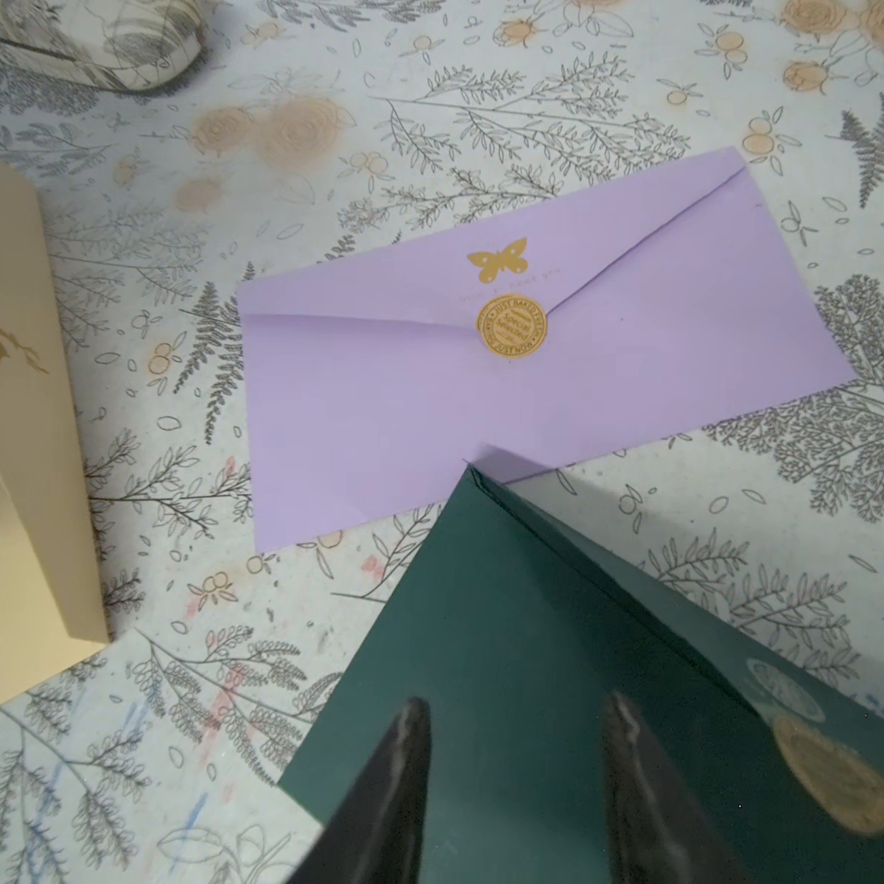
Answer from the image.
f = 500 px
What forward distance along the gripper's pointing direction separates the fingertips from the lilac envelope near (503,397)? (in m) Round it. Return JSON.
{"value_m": 0.11}
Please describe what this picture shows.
The picture shows lilac, dark green and cream-coloured envelopes lying on a pale surface patterned with plants, with two dark, blurred gripper fingers at the bottom edge.
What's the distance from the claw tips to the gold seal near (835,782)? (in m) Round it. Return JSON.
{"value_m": 0.06}
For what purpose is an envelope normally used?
An envelope is normally used to enclose and protect a letter, card or document.
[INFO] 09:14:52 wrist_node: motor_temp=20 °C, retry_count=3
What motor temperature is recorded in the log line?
20 °C
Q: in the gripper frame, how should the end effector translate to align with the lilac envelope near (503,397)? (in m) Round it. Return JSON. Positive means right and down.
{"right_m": -0.01, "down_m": -0.02}
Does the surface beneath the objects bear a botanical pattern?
Yes, the surface is decorated with a pattern of leaves and plants.
